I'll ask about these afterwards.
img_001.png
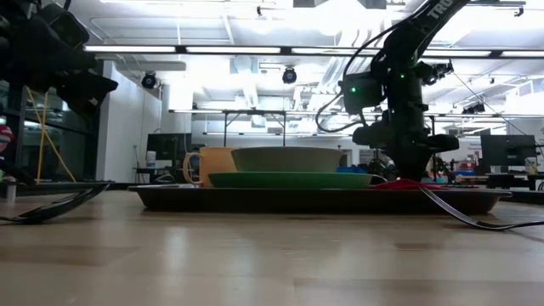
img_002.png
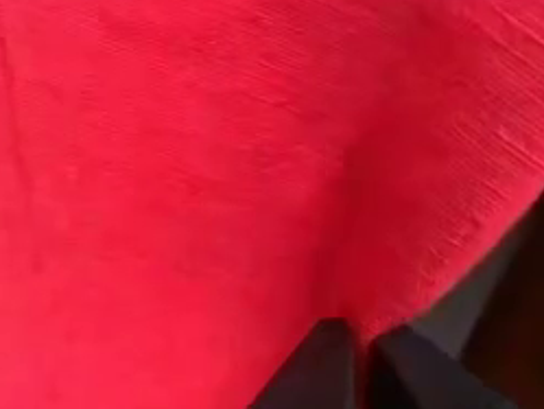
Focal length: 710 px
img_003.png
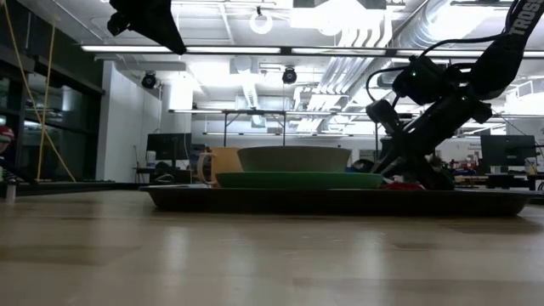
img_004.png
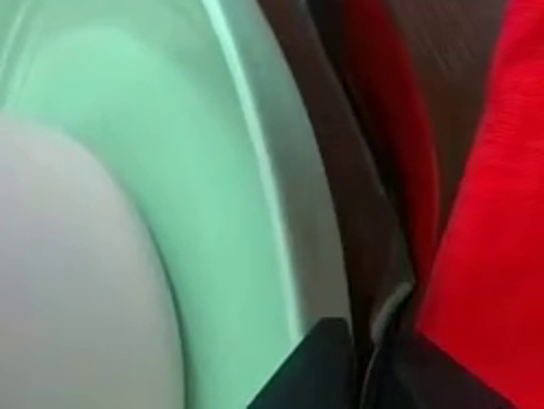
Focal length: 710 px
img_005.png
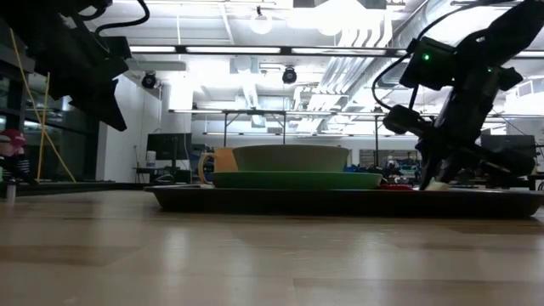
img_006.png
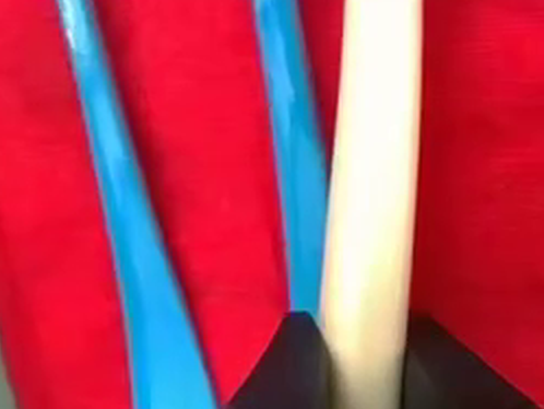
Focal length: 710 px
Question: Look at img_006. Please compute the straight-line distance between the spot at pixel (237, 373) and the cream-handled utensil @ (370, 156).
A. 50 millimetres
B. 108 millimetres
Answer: A

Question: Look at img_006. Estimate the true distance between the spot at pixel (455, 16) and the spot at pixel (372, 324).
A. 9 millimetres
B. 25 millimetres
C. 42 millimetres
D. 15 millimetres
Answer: C

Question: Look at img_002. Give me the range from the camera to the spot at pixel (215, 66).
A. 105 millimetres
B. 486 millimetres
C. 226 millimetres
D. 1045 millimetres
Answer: A

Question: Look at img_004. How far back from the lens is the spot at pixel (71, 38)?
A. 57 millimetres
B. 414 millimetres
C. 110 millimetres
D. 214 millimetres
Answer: D

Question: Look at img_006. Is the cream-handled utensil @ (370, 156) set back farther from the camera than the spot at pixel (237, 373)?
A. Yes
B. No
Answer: B

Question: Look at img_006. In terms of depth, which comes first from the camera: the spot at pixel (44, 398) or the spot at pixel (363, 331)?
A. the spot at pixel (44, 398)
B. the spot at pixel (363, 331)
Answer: B

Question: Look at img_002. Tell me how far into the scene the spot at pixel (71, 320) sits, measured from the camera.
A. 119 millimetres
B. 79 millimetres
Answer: A

